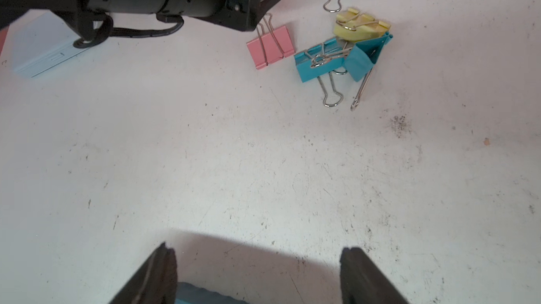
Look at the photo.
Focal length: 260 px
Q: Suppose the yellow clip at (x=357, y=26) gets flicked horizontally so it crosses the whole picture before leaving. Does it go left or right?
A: left
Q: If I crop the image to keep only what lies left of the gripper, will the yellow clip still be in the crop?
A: no
